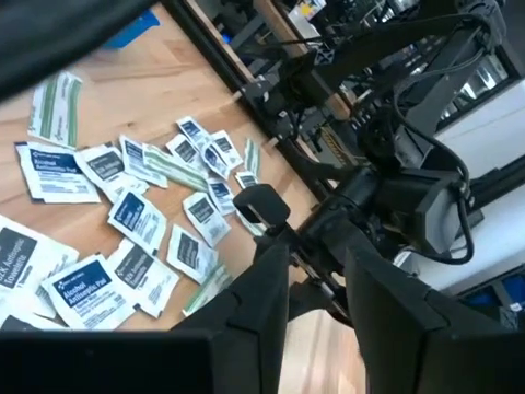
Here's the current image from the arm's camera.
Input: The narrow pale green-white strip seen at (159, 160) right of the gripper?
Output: No
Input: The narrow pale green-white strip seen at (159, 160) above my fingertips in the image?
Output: Yes.
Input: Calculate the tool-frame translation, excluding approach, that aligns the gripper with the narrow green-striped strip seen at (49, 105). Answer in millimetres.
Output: In the gripper frame, pointing the fingers straight at the narrow green-striped strip seen at (49, 105) calls for a shift of 209 millimetres left and 30 millimetres up.
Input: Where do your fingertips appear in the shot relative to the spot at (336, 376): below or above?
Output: In the shot, the fingertips are above the spot at (336, 376).
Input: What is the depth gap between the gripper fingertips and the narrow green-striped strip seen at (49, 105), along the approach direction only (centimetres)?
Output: Along the tool axis, the narrow green-striped strip seen at (49, 105) sits beyond the tool tip by 21 centimetres.
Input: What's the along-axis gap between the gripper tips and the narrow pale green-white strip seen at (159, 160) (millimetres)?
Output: The approach-axis offset between the TCP and the narrow pale green-white strip seen at (159, 160) is 262 millimetres.
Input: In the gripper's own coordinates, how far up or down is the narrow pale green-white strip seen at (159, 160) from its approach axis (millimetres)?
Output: For the arm to point straight at the narrow pale green-white strip seen at (159, 160), its up/down shift in the gripper's own frame is 31 millimetres down.
